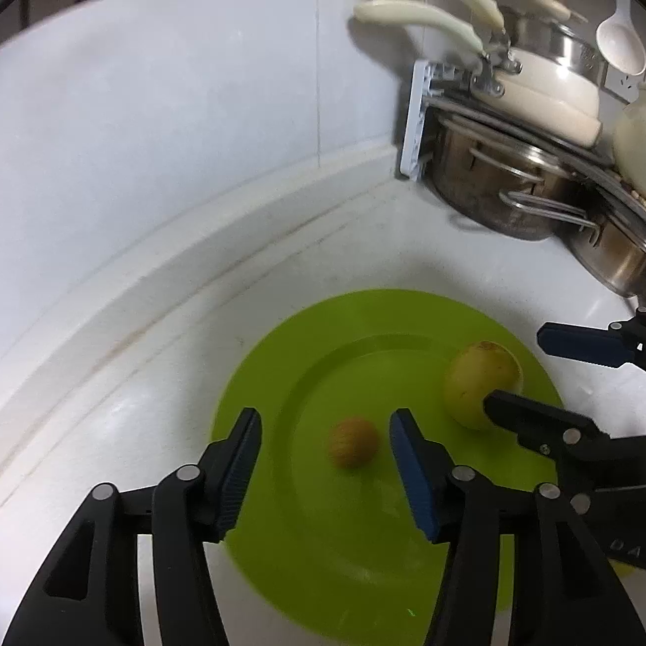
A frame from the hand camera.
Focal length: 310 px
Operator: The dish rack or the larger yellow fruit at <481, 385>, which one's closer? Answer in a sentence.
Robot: The larger yellow fruit at <481, 385> and the dish rack differ in depth, and the closer of them is the larger yellow fruit.
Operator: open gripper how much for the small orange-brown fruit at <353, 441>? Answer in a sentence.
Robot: To fit around the small orange-brown fruit at <353, 441>, the fingers should spread 2.8cm.
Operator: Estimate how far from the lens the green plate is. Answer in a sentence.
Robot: Relative to the camera, the green plate sits at a depth of 12.8cm.
